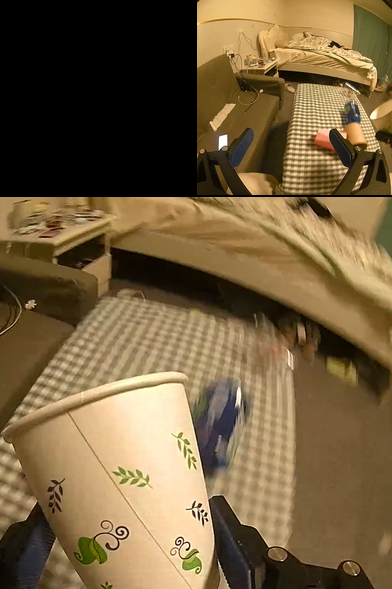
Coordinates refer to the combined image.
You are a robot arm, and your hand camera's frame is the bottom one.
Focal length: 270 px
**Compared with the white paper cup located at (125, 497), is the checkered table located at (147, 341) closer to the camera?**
Nope

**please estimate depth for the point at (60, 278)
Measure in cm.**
It's about 68.8 cm away.

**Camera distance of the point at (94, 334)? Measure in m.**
0.432 m or so.

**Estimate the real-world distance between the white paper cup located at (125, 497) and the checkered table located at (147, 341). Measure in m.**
Roughly 0.402 m in a straight line.

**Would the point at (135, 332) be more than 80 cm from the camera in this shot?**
Nope

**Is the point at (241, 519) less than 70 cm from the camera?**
Yep

